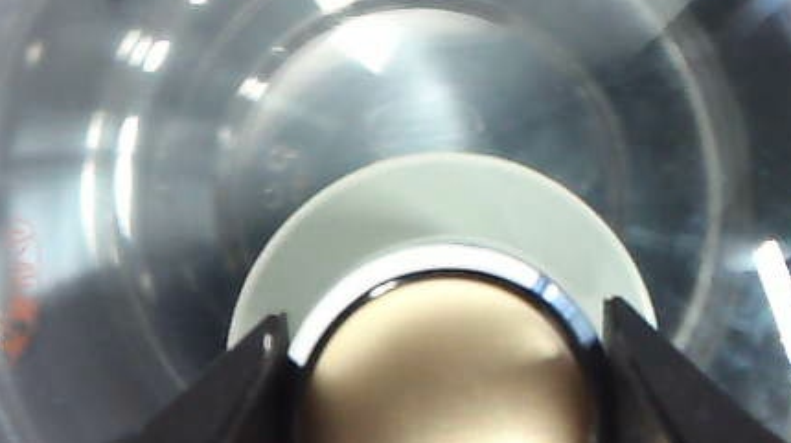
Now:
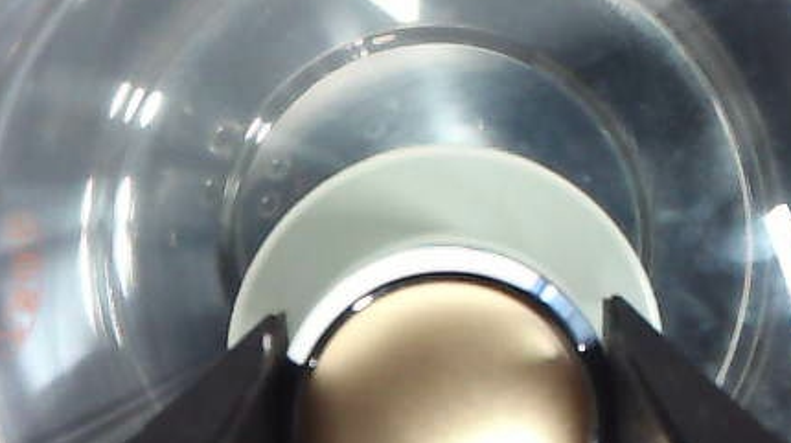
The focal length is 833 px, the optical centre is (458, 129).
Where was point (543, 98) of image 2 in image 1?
[522, 61]
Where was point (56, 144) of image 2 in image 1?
[64, 90]
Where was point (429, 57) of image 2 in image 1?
[422, 24]
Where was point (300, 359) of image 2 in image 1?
moved
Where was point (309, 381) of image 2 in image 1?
moved
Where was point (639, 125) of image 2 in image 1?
[613, 84]
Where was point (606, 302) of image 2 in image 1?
moved
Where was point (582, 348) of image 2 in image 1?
moved
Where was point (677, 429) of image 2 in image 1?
on the gripper
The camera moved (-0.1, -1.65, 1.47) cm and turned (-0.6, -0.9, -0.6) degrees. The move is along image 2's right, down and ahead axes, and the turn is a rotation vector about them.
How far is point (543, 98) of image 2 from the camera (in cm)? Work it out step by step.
Same point in image 1: (522, 61)
Lens distortion: small
Without the rotation = (522, 61) rotated by (0.6, 0.9, 0.6) degrees = (536, 53)
Disparity in y = 53 − 98 = -45 px
Pixels from centre = 53 − 129 = -76 px
Depth = (focal length × move down − pixels from centre × move ahead) ÷ disparity = (833 × (-1.65) − (-76) × 1.47) ÷ (-45) = (-1374.45 − (-111.72)) ÷ (-45) = -1262.73 ÷ (-45) = 28.1 cm
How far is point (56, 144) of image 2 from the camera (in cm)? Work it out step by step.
Same point in image 1: (64, 90)
Lens distortion: small
Without the rotation = (64, 90) rotated by (0.6, 0.9, 0.6) degrees = (80, 78)
Disparity in y = 78 − 144 = -66 px
Pixels from centre = 78 − 129 = -51 px
Depth = (focal length × move down − pixels from centre × move ahead) ÷ disparity = (833 × (-1.65) − (-51) × 1.47) ÷ (-66) = (-1374.45 − (-74.97)) ÷ (-66) = -1299.48 ÷ (-66) = 19.7 cm
